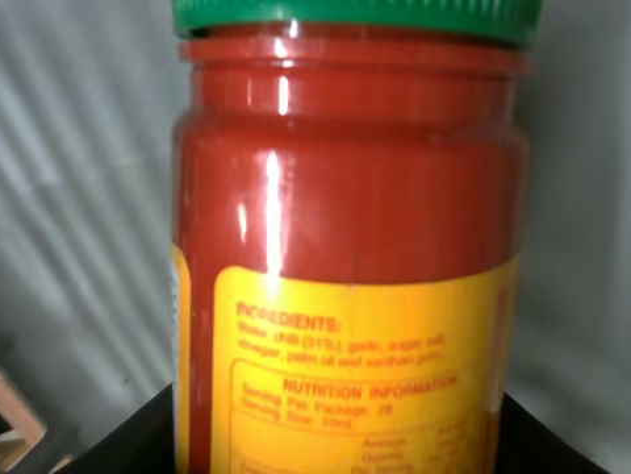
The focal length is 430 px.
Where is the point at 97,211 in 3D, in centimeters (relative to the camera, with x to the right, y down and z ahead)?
(-5.2, -0.6, 10.5)

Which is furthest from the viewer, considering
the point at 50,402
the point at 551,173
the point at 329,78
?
the point at 50,402

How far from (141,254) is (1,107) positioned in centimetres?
4.5

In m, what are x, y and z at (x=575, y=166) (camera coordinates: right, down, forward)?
(0.047, -0.013, 0.075)

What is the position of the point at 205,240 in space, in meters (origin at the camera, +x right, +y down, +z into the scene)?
(-0.014, 0.000, 0.055)

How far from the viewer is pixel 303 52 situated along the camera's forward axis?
4.9cm

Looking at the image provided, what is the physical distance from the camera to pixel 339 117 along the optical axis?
0.05m

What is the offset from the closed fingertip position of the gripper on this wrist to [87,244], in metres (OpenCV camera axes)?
(-0.061, -0.032, 0.016)

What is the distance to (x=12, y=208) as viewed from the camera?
10.8 cm

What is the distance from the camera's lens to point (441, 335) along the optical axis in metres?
0.05

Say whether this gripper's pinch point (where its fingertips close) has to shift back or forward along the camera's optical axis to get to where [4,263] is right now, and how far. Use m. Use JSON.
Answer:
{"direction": "forward", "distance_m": 0.022}

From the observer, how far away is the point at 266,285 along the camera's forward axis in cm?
5.3

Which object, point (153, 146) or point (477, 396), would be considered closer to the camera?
point (477, 396)

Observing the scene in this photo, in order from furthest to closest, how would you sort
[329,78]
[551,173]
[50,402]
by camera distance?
[50,402] > [551,173] > [329,78]

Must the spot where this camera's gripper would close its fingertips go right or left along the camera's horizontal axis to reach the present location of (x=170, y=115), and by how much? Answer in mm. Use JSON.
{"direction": "left", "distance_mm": 33}

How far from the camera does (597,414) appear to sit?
0.313ft

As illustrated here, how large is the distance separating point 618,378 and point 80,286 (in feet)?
0.43

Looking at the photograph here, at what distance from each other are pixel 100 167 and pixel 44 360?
65 millimetres

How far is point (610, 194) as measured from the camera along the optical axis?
0.07m

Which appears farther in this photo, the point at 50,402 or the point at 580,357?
the point at 50,402

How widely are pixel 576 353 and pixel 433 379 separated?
0.06 m

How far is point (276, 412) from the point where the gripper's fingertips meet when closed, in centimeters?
4.2

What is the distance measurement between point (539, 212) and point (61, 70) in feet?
0.33

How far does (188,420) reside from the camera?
63 millimetres

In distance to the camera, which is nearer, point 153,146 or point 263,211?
point 263,211

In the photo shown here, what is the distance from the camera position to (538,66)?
0.07 m

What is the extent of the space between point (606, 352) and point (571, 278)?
0.066 feet
